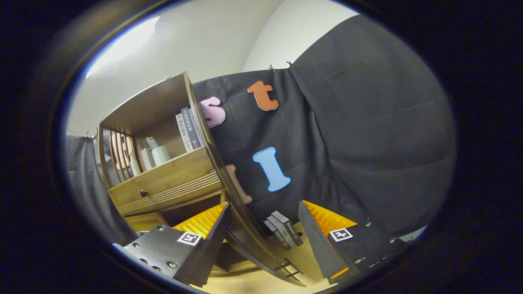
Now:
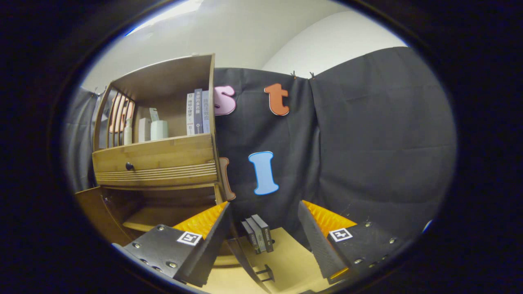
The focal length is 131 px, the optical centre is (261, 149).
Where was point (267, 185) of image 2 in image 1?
[278, 180]
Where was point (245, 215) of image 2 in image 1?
[266, 214]
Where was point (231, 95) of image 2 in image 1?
[218, 105]
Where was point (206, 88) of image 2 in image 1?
[189, 105]
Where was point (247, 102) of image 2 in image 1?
[235, 107]
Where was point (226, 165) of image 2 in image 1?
[234, 171]
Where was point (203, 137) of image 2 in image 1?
[198, 151]
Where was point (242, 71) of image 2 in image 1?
[221, 79]
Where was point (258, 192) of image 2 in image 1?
[271, 189]
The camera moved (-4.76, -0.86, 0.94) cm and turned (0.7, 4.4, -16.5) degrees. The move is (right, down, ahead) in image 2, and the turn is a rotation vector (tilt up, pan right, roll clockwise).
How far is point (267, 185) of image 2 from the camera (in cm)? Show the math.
Match in image 1: (278, 180)
Lens distortion: too large to triangulate
Depth by eye ~ 74.0 cm
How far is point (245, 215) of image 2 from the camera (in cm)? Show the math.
Match in image 1: (266, 214)
Lens distortion: too large to triangulate
Depth by eye ~ 67.8 cm
